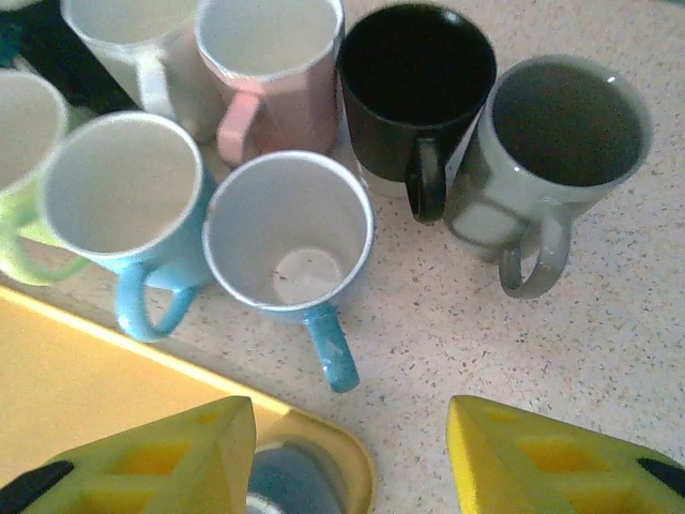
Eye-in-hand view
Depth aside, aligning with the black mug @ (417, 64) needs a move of 4 cm right and 7 cm up.
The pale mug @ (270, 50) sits 24 cm from the gripper's fingertips.
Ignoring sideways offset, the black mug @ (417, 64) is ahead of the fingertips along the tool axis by 22 cm.
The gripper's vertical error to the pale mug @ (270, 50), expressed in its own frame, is 7 cm up.
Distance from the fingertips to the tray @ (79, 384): 26 cm.
